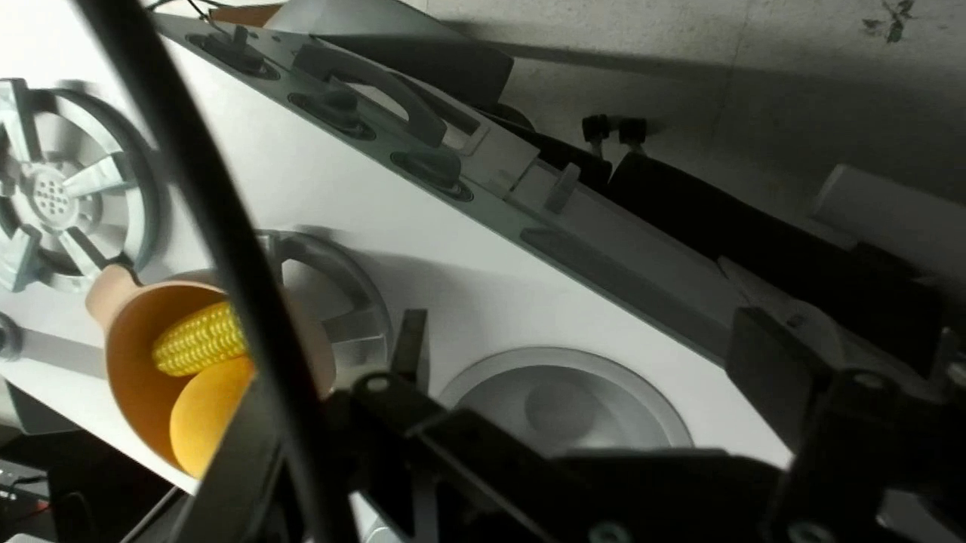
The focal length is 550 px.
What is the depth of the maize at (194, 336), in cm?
30.1
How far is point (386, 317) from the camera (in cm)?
31.5
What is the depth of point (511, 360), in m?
0.328
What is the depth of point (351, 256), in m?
0.326
